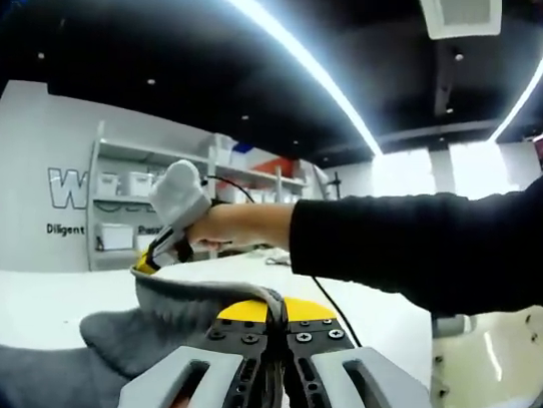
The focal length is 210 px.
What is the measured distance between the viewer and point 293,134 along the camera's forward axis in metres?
4.159

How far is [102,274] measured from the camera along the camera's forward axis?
0.705 meters

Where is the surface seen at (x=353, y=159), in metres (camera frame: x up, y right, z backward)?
(1.280, 2.372, -5.777)

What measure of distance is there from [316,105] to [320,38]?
1370mm

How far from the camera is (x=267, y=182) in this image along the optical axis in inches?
161.26

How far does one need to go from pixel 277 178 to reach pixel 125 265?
9.311ft

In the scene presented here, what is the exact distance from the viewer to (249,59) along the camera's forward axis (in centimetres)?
207.4

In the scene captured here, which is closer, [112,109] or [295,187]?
[112,109]

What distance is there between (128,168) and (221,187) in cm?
156.5

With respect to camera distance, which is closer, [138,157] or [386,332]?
[386,332]

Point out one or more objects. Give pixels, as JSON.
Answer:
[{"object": "towel", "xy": [168, 320]}, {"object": "white table", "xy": [38, 305]}]

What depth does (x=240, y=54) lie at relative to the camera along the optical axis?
6.455ft

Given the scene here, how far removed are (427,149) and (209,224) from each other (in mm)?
6455

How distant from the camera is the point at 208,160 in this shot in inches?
102.54

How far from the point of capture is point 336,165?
240.98 inches

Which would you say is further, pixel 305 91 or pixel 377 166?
pixel 377 166

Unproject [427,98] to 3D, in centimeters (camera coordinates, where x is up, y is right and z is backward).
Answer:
(191.7, 284.1, -274.2)

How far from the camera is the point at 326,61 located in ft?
7.416
